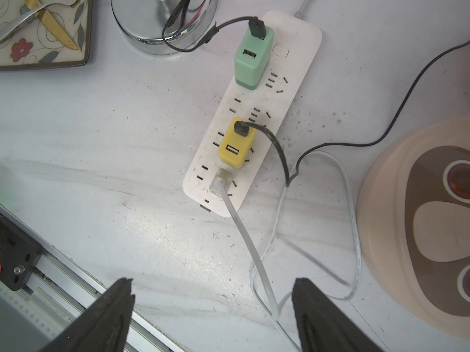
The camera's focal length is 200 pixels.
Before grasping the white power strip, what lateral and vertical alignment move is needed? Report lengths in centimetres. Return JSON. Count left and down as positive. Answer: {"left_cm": -5.2, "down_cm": -5.3}
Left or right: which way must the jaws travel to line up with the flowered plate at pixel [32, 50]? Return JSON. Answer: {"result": "left"}
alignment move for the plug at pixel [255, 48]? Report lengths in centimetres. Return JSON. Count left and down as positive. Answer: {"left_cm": -3.7, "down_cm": -10.7}
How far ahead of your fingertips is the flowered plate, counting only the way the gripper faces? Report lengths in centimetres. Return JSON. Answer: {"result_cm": 29.2}
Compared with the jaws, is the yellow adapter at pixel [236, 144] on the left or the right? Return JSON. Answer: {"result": "right"}
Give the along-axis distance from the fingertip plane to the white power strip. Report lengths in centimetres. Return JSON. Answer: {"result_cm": 18.4}
